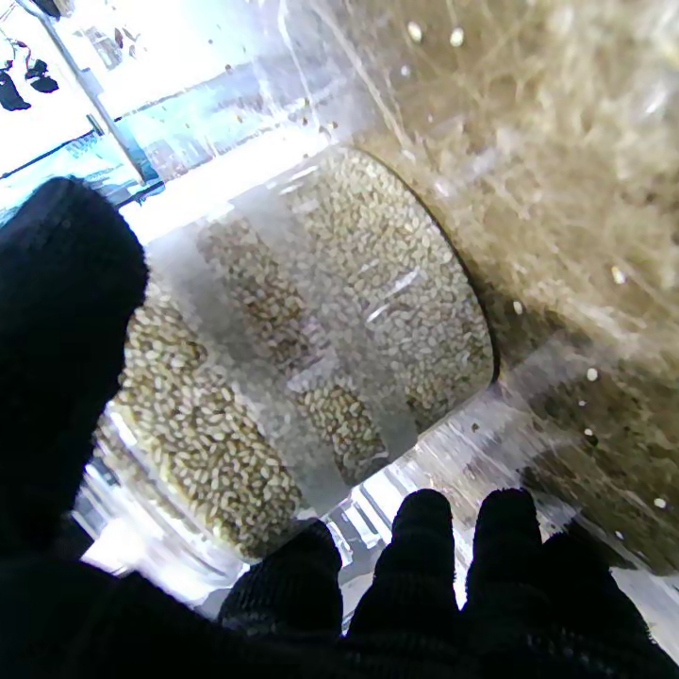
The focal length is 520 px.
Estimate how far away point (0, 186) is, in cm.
227.5
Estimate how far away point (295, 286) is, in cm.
10.4
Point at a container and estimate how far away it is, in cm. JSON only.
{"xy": [309, 342], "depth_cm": 10.4}
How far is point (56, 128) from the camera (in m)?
2.189
